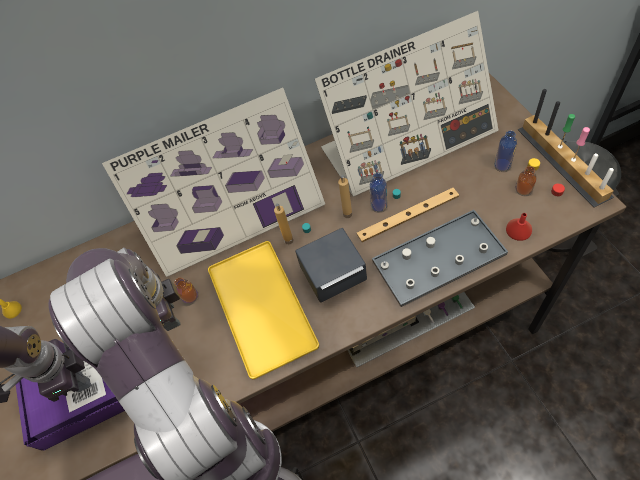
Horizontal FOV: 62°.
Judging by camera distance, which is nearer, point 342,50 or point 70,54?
point 70,54

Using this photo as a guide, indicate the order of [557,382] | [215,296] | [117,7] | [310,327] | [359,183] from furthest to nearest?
[557,382]
[359,183]
[215,296]
[310,327]
[117,7]

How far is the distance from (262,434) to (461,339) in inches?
51.34

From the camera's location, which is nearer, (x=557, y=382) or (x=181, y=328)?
(x=181, y=328)

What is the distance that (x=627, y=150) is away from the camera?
226.6cm

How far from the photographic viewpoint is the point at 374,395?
1849mm

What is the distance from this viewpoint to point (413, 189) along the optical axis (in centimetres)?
130.9

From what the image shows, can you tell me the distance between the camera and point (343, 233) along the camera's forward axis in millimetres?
1176

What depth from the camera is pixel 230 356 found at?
1135 millimetres

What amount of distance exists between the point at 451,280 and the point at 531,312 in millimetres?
940

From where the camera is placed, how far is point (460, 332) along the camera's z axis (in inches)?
62.94

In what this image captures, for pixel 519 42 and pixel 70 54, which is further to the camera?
pixel 519 42

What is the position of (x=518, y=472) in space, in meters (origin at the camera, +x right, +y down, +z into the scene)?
(0.624, 0.731, 1.667)

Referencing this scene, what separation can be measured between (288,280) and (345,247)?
155 millimetres

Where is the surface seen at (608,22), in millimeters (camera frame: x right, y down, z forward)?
(883, -665, 1621)

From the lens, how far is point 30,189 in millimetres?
1175

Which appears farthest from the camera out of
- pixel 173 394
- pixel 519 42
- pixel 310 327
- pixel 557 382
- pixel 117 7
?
pixel 557 382

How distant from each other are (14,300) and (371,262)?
0.86 m

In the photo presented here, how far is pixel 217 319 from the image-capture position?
118.5cm

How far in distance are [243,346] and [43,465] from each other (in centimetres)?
45.5

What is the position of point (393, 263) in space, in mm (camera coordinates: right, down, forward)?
(166, 53, 1197)

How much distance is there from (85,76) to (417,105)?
2.400ft

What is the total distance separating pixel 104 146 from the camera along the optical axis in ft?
3.85
